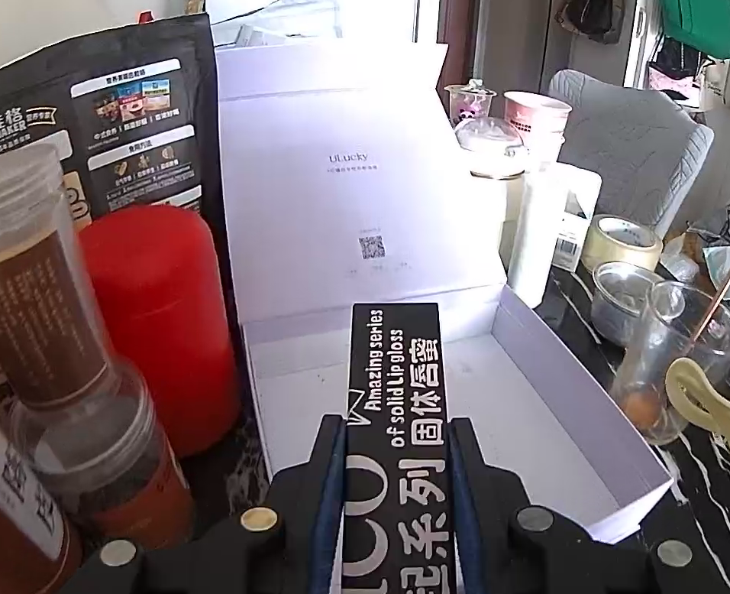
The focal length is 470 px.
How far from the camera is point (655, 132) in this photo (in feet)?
2.071

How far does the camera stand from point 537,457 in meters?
0.305

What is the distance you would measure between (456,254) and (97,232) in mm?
277

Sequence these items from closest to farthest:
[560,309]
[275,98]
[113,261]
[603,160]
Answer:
[113,261]
[275,98]
[560,309]
[603,160]

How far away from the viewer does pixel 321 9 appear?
1.669 feet

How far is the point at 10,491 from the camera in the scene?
0.120 metres

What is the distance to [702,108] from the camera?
161.6 centimetres

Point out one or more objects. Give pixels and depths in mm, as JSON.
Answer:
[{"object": "long black lip gloss box", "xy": [397, 402], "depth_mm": 116}, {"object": "red canister", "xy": [163, 311], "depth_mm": 239}, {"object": "open white box", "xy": [576, 402], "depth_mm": 310}]

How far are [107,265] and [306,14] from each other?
444mm

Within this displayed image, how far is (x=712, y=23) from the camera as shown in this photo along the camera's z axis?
4.081 ft

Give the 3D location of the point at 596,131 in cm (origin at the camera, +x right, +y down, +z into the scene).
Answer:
(43.5, -31.8, 77.1)

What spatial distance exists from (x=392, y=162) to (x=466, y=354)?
7.17 inches

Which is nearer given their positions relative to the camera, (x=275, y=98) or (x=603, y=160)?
(x=275, y=98)

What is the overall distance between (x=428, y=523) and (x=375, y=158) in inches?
14.08

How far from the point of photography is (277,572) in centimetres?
6.9

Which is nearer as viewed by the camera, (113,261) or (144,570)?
(144,570)

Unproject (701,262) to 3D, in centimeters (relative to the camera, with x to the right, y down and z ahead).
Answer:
(139.6, -15.3, 158.5)

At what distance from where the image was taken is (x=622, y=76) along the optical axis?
1.640 metres
